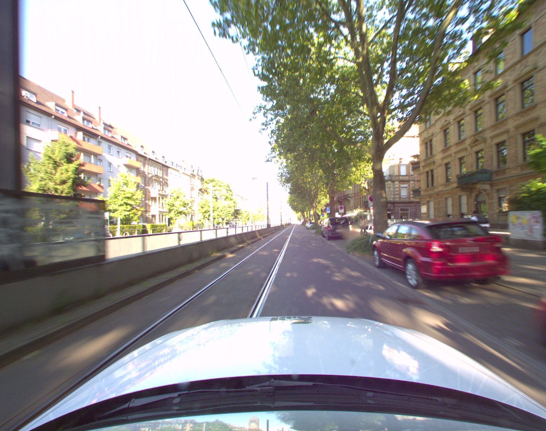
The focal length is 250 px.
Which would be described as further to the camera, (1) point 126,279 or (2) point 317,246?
(2) point 317,246

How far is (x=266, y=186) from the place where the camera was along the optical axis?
1402 inches

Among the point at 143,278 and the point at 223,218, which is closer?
the point at 143,278

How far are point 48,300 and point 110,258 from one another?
4.12 feet

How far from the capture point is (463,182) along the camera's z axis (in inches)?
845

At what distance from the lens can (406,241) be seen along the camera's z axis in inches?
238

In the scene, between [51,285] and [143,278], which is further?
[143,278]

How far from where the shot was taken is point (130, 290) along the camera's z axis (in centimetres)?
585

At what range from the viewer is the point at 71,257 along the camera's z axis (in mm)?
4392

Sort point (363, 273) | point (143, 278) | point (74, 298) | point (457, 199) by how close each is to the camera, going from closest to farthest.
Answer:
point (74, 298) → point (143, 278) → point (363, 273) → point (457, 199)

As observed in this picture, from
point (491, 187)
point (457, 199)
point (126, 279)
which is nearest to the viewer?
point (126, 279)

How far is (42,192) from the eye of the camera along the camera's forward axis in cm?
2695

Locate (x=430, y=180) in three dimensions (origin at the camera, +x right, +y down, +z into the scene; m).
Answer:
(18.78, -4.08, 29.16)

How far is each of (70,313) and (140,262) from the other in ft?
8.05

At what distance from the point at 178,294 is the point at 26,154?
3953mm

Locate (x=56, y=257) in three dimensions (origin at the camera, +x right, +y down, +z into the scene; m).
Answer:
(-3.30, 0.64, 4.12)

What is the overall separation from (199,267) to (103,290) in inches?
174

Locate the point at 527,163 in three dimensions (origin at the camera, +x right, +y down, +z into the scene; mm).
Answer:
(10726, -2152, 10109)

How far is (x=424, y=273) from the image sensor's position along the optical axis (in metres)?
5.24

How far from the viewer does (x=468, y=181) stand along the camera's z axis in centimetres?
2080

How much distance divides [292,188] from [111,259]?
143 ft

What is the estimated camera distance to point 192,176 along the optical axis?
77.0m

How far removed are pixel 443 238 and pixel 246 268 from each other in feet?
21.8
